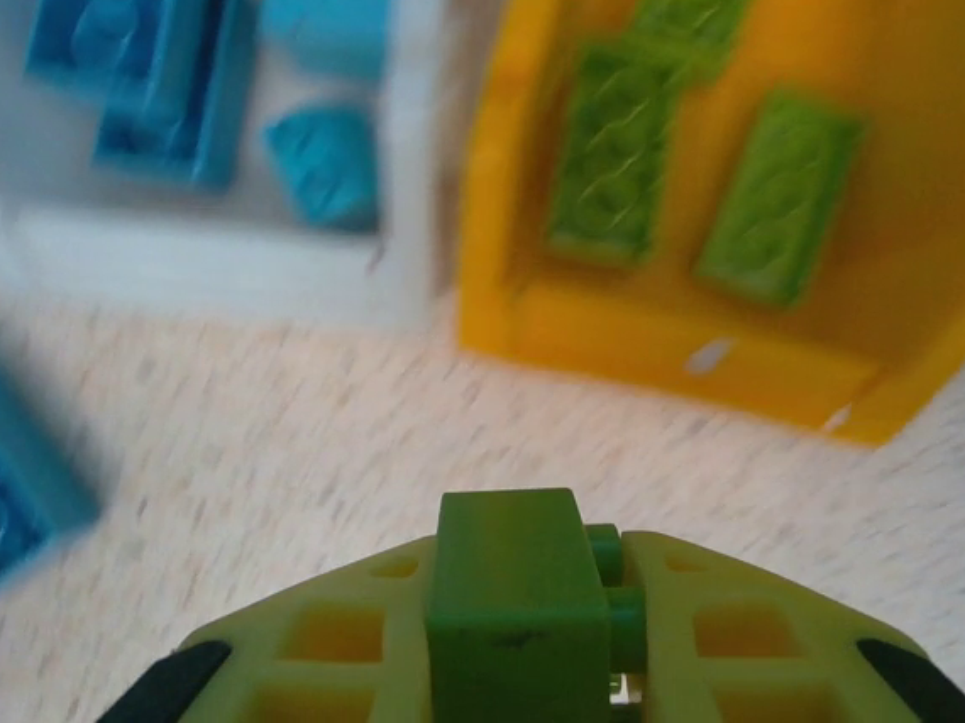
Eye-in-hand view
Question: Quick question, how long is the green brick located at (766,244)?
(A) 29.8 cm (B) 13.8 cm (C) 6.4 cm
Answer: C

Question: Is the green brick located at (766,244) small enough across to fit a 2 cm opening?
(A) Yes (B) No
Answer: B

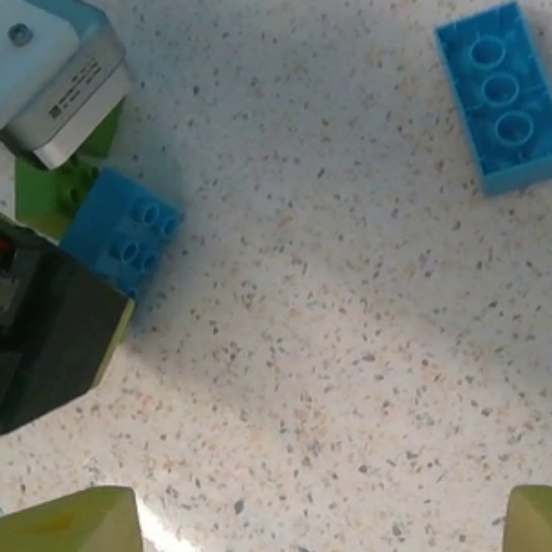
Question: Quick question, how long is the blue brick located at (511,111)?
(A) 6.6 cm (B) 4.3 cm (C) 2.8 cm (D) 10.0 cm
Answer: A

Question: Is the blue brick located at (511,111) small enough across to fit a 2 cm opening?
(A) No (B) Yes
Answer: A

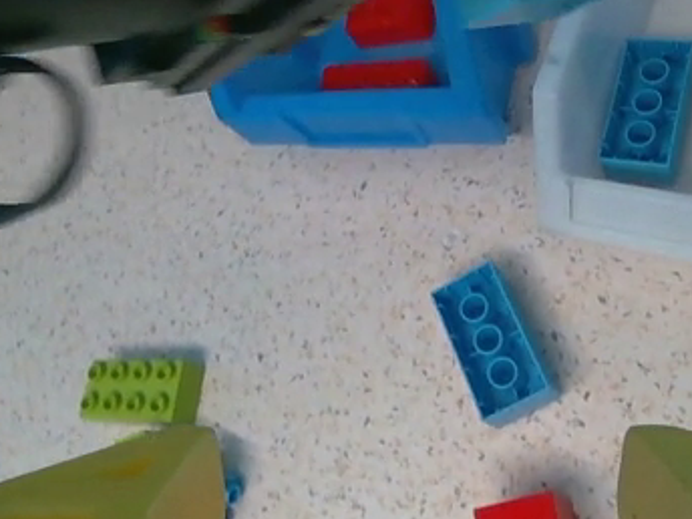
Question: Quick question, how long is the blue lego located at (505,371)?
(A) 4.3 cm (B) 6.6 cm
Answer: B

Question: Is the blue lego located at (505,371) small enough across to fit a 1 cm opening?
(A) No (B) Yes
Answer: A

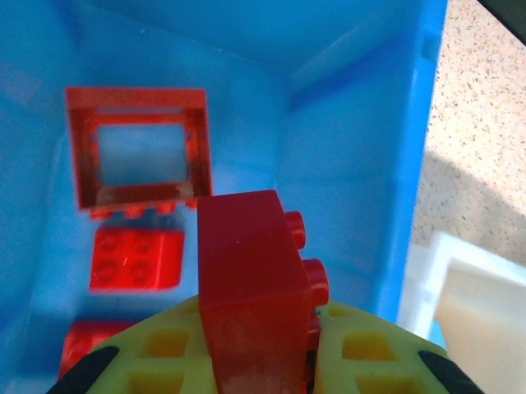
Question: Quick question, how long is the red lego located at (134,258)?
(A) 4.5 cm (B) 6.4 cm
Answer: A

